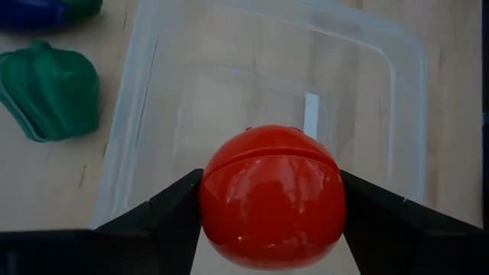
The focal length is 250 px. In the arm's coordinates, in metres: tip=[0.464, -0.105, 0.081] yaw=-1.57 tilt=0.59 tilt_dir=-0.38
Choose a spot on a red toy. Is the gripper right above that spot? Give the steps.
Red toy: at (272, 194)
Where the gripper would land: (268, 183)
Offset right in the image ≈ -0.008 m
Offset up in the image ≈ -0.004 m
Image right, in the arm's axes = (cos(yaw), sin(yaw)) = (cos(-1.57), sin(-1.57)) = (0.001, -1.000)
Image up, in the arm's axes = (-sin(yaw), cos(yaw)) = (1.000, 0.001)
Move = offset right * image right + offset up * image up = -0.008 * (0.001, -1.000) + (-0.004) * (1.000, 0.001) = (-0.004, 0.008) m
Target = tip + move = (0.464, -0.105) + (-0.004, 0.008) = (0.460, -0.097) m
Length of the move = sqrt((-0.004)^2 + 0.008^2) = 0.009 m
Lined up (within 0.02 m)? 0.009 < 0.02, so yes
